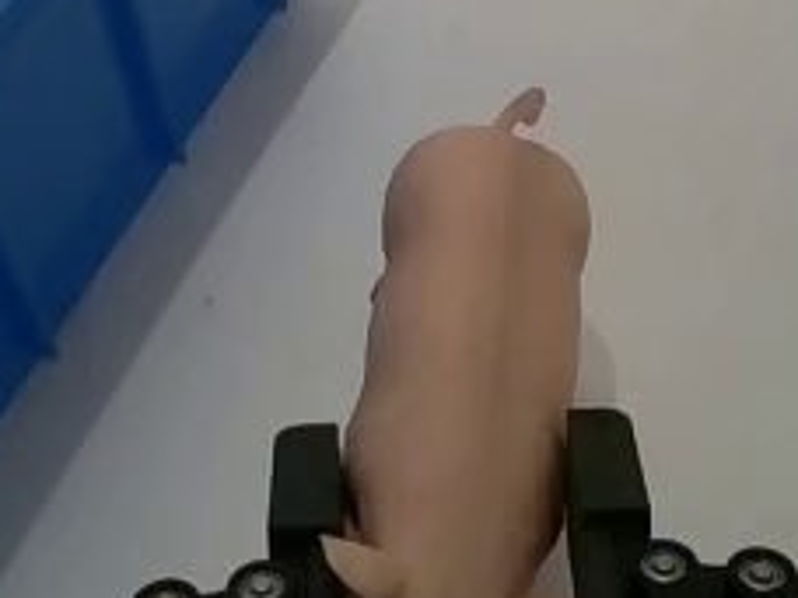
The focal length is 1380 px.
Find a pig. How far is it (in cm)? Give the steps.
Pixel: (456, 442)
Edges: (350, 419), (563, 423)
Size in pixels = sqrt((563 - 350)^2 + (423 - 419)^2) = 213 px
Actual size ≈ 2.7 cm
Distance = focal length * actual size / size in pixels = 1380 * 2.7 / 213 = 17.5 cm
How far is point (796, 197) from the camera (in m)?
0.252
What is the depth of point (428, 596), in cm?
15.6
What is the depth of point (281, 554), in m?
0.157
